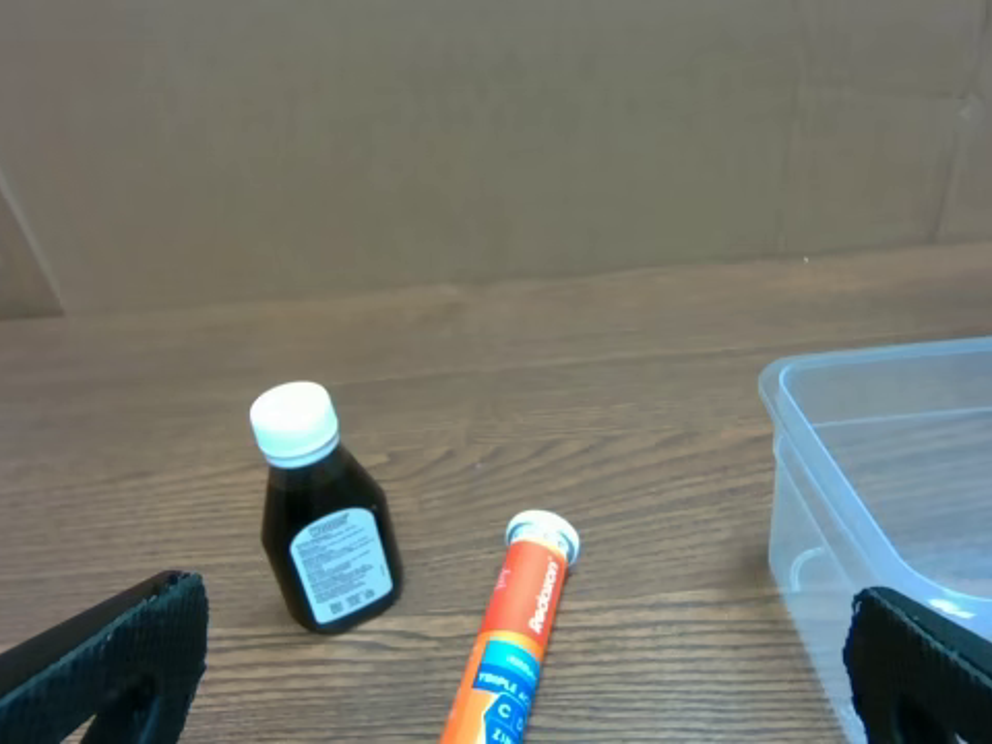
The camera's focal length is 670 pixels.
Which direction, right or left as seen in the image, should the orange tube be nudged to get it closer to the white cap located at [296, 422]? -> Left.
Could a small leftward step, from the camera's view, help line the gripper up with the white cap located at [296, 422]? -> Yes.
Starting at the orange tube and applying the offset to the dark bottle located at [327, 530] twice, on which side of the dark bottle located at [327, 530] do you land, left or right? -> Left.
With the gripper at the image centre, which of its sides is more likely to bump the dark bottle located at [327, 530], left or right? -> Left.
